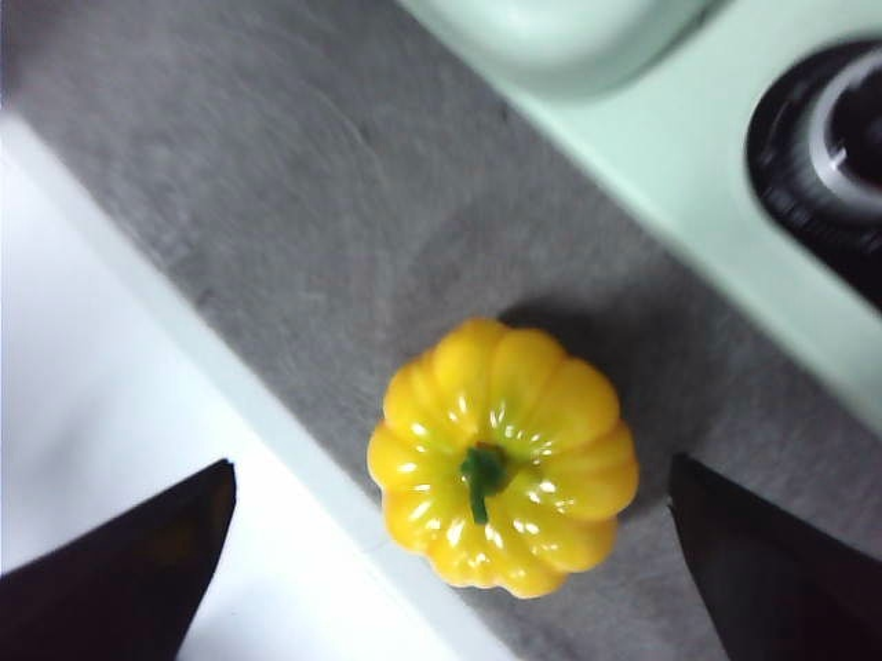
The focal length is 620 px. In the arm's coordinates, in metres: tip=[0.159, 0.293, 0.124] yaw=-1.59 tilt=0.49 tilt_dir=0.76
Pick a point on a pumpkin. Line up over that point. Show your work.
Pumpkin: pixel (503, 456)
Spot straight below the gripper: (523, 428)
Offset right in the picture ≈ -0.006 m
Offset up in the picture ≈ -0.008 m
Picture right, in the arm's axes = (cos(yaw), sin(yaw)) = (cos(-1.59), sin(-1.59)) = (-0.019, -1.000)
Picture up, in the arm's axes = (-sin(yaw), cos(yaw)) = (1.000, -0.019)
Move = offset right * picture right + offset up * picture up = -0.006 * (-0.019, -1.000) + (-0.008) * (1.000, -0.019) = (-0.008, 0.006) m
Target = tip + move = (0.159, 0.293) + (-0.008, 0.006) = (0.151, 0.299) m
Length of the move = sqrt((-0.008)^2 + 0.006^2) = 0.010 m
Lined up before the move (within 0.02 m)? 0.010 < 0.02, so yes
